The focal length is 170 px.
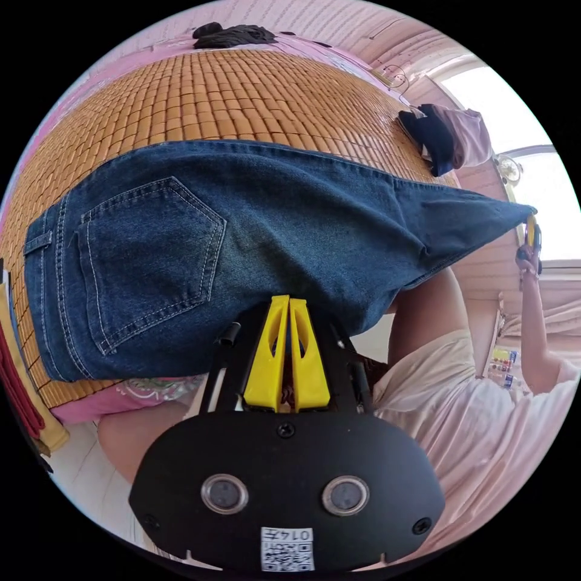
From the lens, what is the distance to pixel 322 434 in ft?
0.143
